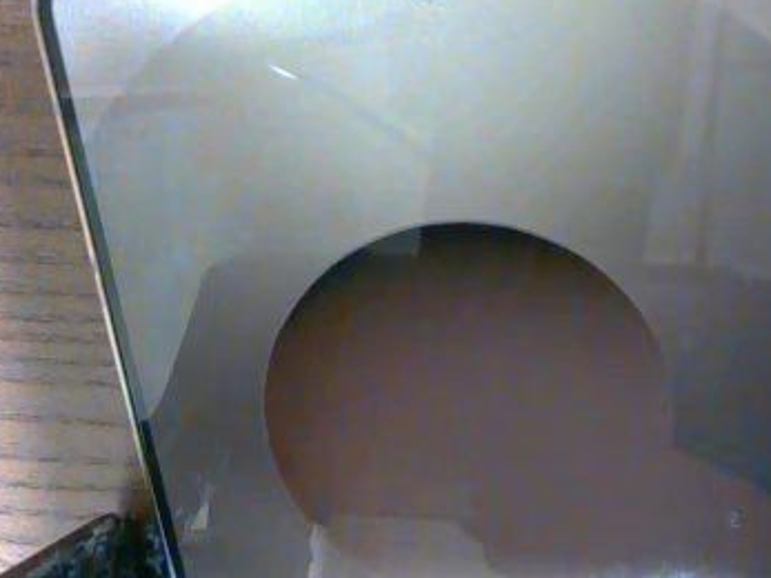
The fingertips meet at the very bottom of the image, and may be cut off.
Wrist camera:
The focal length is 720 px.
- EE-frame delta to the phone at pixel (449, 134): 3 mm to the left, then 56 mm up, then 1 mm forward.
